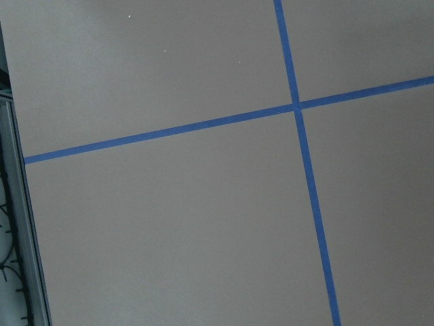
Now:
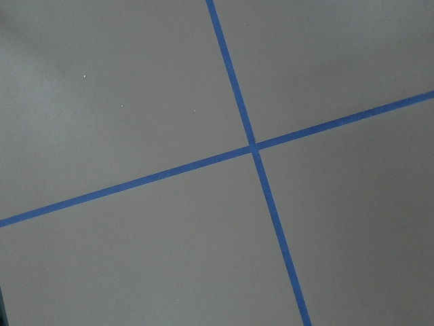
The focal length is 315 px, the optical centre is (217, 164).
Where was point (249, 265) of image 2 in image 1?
[279, 224]
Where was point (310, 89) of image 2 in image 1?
[364, 49]
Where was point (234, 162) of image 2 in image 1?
[275, 119]
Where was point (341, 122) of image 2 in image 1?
[393, 88]
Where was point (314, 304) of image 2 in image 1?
[340, 269]
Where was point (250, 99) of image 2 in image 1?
[299, 55]
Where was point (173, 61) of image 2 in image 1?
[222, 8]
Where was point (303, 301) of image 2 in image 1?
[329, 265]
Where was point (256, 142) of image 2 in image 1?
[300, 100]
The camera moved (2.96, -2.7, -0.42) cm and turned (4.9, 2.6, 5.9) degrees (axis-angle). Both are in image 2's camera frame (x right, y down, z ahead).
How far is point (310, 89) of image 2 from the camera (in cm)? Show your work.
In image 1: (364, 49)
Lens distortion: small
With the camera's turn undone = (364, 49) rotated by (-4.9, -2.6, -5.9) degrees = (333, 68)
Parallax in x = 333 − 310 = 23 px
Pixels from centre = 333 − 217 = 116 px
Depth = (focal length × move right − pixels from centre × move ahead) / parallax = (315 × 2.96 − 116 × (-0.42)) / 23 = (932.4 − (-48.72)) / 23 = 981.12 / 23 = 42.7 cm
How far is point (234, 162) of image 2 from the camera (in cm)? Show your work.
In image 1: (275, 119)
Lens distortion: small
With the camera's turn undone = (275, 119) rotated by (-4.9, -2.6, -5.9) degrees = (256, 142)
Parallax in x = 256 − 234 = 22 px
Pixels from centre = 256 − 217 = 39 px
Depth = (focal length × move right − pixels from centre × move ahead) / parallax = (315 × 2.96 − 39 × (-0.42)) / 22 = (932.4 − (-16.38)) / 22 = 948.78 / 22 = 43.1 cm
